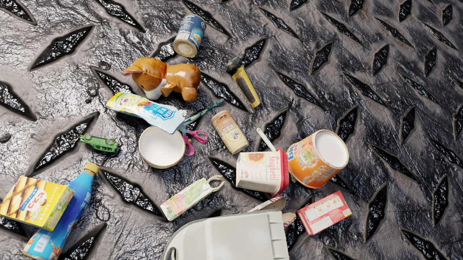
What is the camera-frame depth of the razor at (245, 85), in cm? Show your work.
Edges: (232, 59), (254, 107)
Real size across the view ≈ 16.3 cm
Size in pixels = √((254 − 232)² + (107 − 59)²) = 53 px
Focal length ≈ 330 px
Depth = focal length × real size ÷ size in pixels = 330 × 16.3 ÷ 53 = 101.5 cm
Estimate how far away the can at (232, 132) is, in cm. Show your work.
Edges: (218, 112), (242, 150)
Real size across the view ≈ 12.4 cm
Size in pixels = √((242 − 218)² + (150 − 112)²) = 45 px
Depth = focal length × real size ÷ size in pixels = 330 × 12.4 ÷ 45 = 90.9 cm
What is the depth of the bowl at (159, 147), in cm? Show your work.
Edges: (138, 146), (185, 146)
Real size across the view ≈ 11.9 cm
Size in pixels = 185 − 138 = 47 px
Depth = focal length × real size ÷ size in pixels = 330 × 11.9 ÷ 47 = 83.6 cm
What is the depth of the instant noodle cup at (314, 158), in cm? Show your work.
Edges: (289, 173), (345, 144)
Real size across the view ≈ 17.8 cm
Size in pixels = √((345 − 289)² + (173 − 144)²) = 63 px
Depth = focal length × real size ÷ size in pixels = 330 × 17.8 ÷ 63 = 93.2 cm
